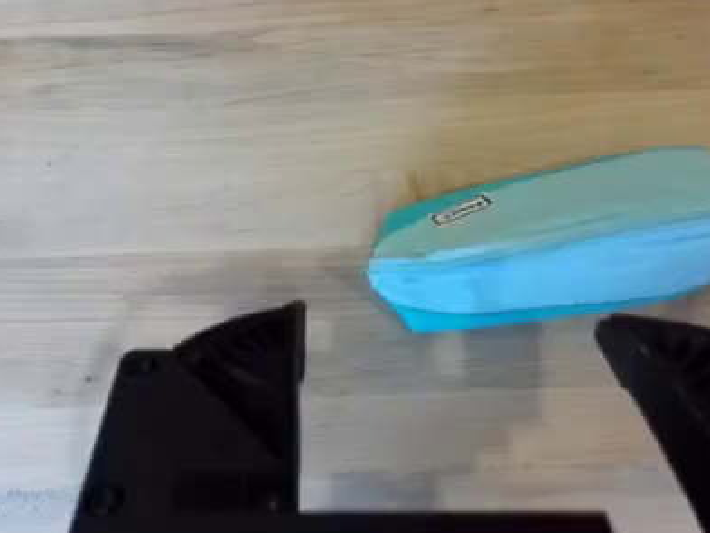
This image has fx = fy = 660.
closer: the spot at pixel x=674, y=514 or the spot at pixel x=510, y=248 = spot at pixel x=510, y=248
the spot at pixel x=403, y=481 distance from viewpoint (mm) = 397
front-most of the spot at pixel x=588, y=181, the spot at pixel x=461, y=18 = spot at pixel x=588, y=181
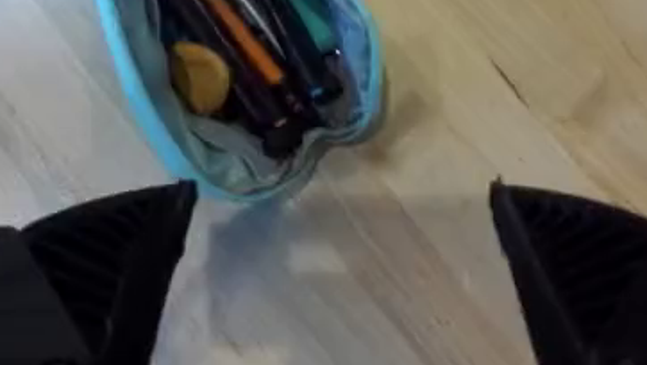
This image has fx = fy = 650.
the spot at pixel x=2, y=84 distance from viewpoint (mm) = 369
